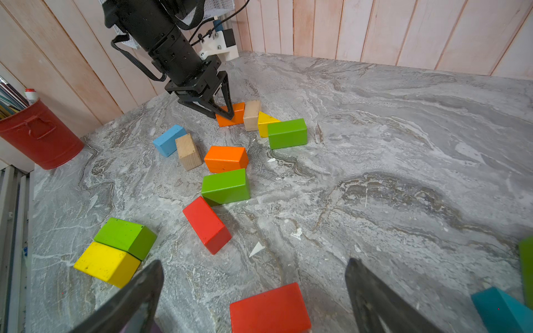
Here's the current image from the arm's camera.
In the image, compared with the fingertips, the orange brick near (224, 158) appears higher.
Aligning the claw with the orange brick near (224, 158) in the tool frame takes 48 mm to the left and 29 mm down.
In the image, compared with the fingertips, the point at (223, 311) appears lower.
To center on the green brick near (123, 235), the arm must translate left.
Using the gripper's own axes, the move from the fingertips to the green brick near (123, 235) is 159 mm to the left, 82 mm down and 99 mm forward.
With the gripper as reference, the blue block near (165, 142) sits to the left.
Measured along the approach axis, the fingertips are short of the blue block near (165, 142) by 260 mm.
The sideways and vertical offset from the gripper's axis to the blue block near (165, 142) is 169 mm to the left and 33 mm down.
